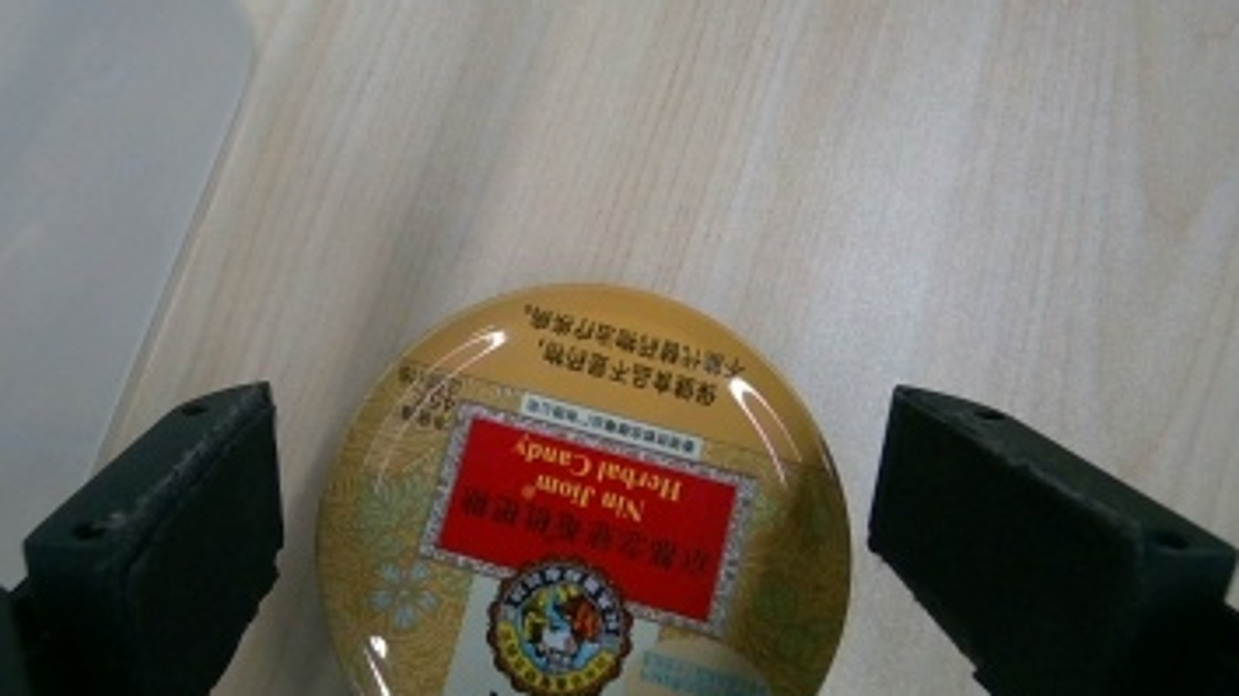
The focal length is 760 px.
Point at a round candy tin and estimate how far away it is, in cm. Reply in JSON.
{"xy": [586, 540], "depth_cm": 10.1}
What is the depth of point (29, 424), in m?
0.128
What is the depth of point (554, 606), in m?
0.099
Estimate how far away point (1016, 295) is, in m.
0.130
